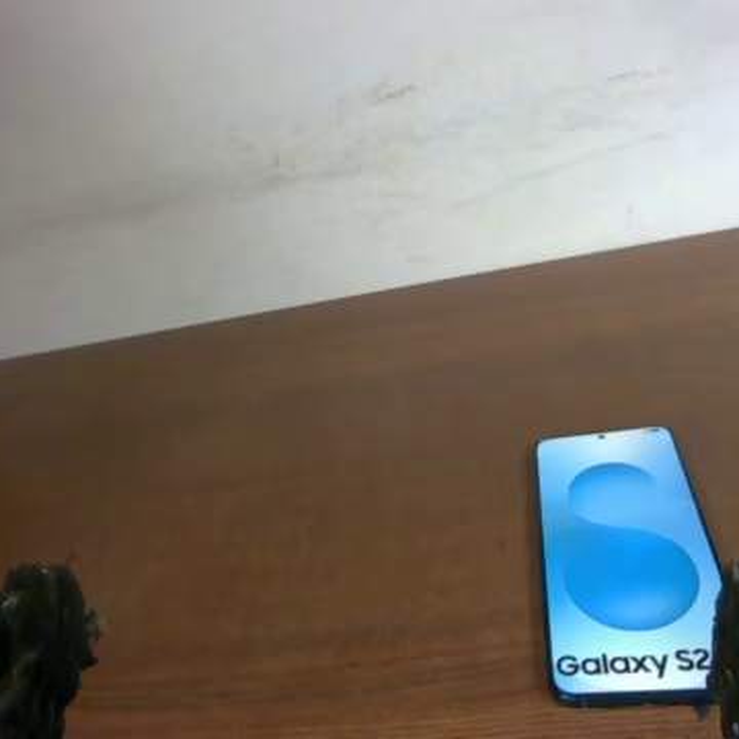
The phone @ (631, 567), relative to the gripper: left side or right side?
right

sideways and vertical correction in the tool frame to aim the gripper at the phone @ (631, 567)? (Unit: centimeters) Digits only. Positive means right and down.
[9.6, 13.3]

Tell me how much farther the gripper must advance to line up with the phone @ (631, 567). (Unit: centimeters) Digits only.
15.3

